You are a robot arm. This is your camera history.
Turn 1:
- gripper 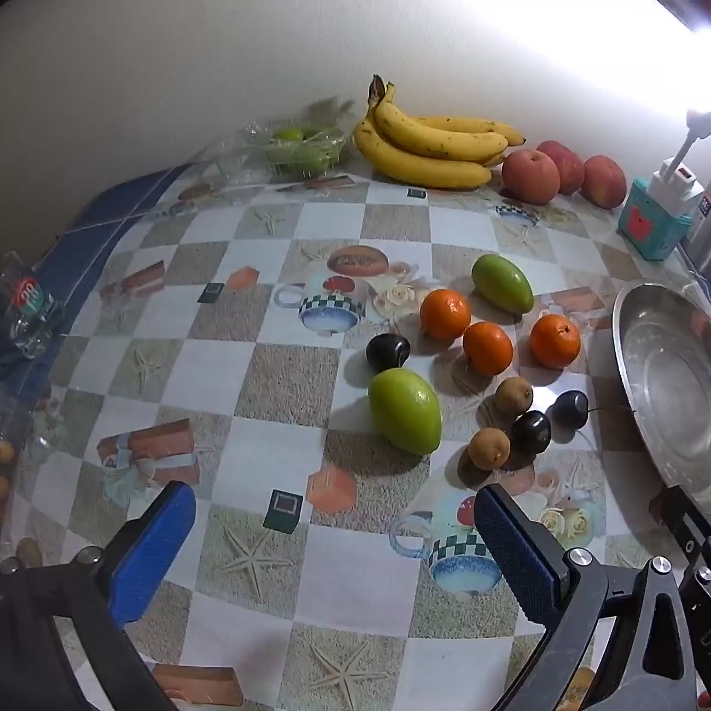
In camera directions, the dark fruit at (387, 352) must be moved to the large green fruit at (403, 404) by 0 cm to the right, 3 cm down and 3 cm back.
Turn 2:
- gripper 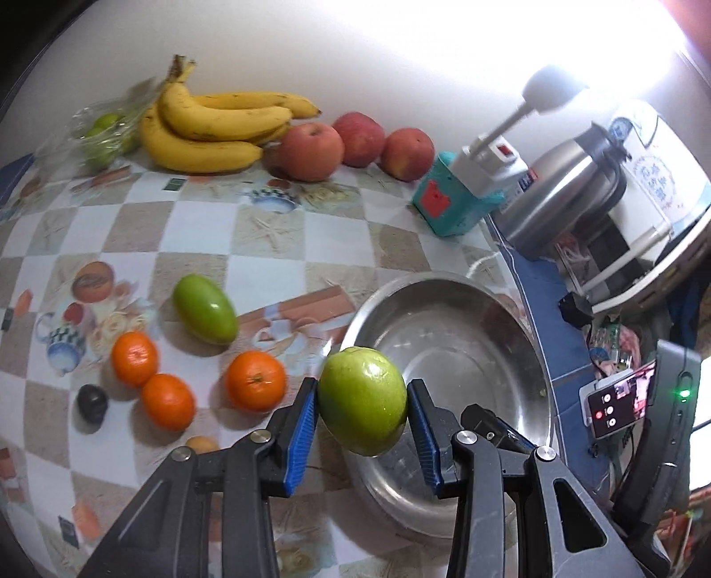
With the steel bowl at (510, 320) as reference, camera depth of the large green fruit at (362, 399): closer.
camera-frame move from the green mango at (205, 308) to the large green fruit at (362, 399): 10 cm to the right, 4 cm down and 5 cm back
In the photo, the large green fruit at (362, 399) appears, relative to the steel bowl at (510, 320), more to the left.
